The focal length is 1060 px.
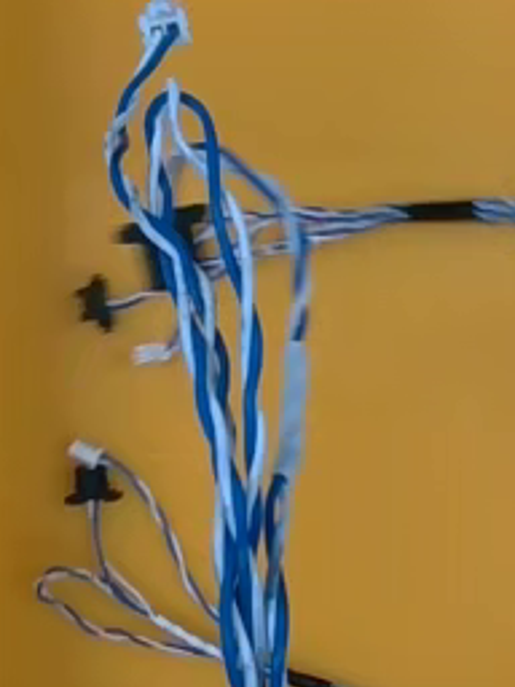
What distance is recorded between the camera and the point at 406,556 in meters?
0.288

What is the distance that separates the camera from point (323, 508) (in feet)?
0.943

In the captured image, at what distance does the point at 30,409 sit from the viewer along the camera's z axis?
286mm

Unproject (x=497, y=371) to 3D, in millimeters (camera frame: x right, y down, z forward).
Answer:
(65, 8, 287)

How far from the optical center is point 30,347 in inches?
11.26

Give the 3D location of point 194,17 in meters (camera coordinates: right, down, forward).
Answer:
(-0.017, -0.085, 0.286)

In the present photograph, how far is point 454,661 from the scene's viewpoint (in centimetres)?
28.9

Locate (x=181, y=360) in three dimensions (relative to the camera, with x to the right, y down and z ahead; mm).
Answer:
(-21, 5, 287)

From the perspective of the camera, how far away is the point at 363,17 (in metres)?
0.286

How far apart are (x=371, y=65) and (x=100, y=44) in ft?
0.235

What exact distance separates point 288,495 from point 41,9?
14.4 cm

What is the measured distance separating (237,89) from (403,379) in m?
0.089

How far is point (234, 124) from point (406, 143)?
0.150 ft

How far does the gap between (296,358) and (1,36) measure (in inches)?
4.53

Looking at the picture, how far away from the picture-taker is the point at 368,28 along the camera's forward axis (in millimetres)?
286

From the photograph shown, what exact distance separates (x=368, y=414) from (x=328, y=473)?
0.064ft

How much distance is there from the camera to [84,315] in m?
0.286

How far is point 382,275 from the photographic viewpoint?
287 mm
